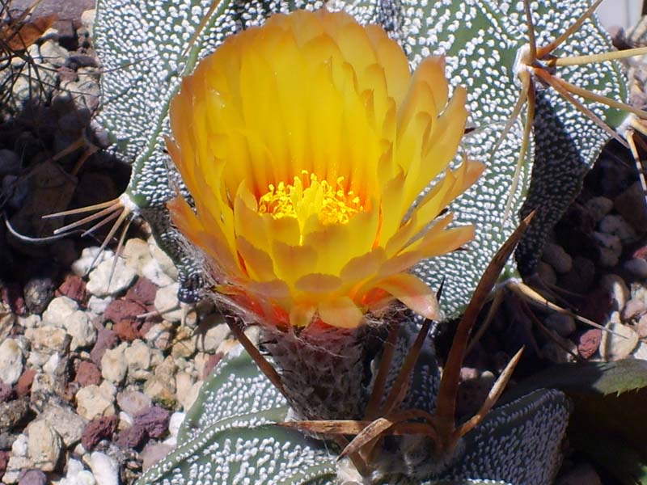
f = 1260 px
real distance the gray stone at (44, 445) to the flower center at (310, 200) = 13.2 centimeters
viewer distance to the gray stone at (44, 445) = 33.1 centimeters
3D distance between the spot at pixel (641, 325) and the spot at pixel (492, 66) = 10.5 centimeters
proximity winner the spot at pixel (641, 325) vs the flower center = the flower center
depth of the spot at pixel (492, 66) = 28.0 centimeters
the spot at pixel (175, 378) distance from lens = 34.8 centimeters
